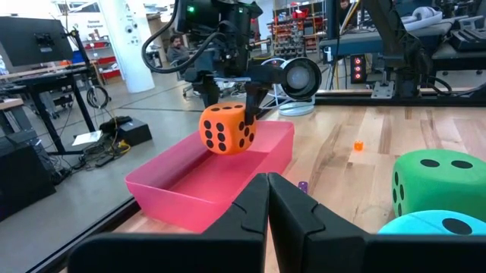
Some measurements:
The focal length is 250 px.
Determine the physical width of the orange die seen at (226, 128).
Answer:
I'd say 102 mm.
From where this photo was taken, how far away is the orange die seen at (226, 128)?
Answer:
About 409 mm.
